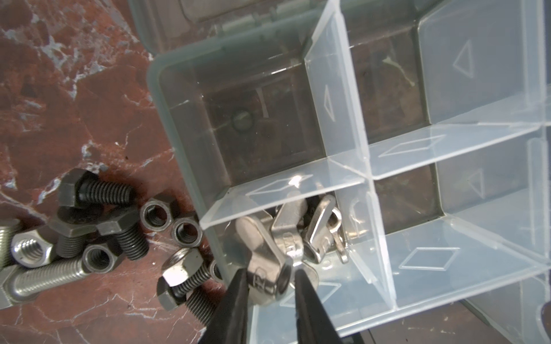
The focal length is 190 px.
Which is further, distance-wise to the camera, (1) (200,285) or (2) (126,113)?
(1) (200,285)

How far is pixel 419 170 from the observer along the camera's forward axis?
0.14 metres

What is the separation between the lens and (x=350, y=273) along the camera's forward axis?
0.383 ft

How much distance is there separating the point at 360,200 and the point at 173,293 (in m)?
0.13

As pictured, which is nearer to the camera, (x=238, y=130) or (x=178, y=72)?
(x=178, y=72)

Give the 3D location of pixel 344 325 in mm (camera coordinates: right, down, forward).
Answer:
(33, 69, 92)

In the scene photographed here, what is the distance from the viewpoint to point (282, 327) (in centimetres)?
9.9

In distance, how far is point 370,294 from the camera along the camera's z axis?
101 millimetres

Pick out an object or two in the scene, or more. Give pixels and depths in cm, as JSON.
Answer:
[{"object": "silver screw", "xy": [44, 278], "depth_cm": 12.7}, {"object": "grey organizer case", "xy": [166, 98], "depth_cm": 8.3}, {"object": "silver wing-shaped nut", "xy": [265, 253], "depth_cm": 10.2}]

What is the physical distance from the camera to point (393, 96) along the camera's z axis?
0.419ft

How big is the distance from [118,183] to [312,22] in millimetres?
149

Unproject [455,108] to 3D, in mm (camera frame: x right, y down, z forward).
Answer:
(104, -34, 111)

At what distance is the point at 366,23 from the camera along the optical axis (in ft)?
0.39

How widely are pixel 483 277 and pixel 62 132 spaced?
0.827 ft

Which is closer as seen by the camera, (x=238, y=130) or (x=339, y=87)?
(x=339, y=87)

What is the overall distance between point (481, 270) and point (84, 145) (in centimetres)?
24.0

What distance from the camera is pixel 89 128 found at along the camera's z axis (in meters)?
0.13

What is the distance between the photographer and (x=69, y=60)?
0.390 feet
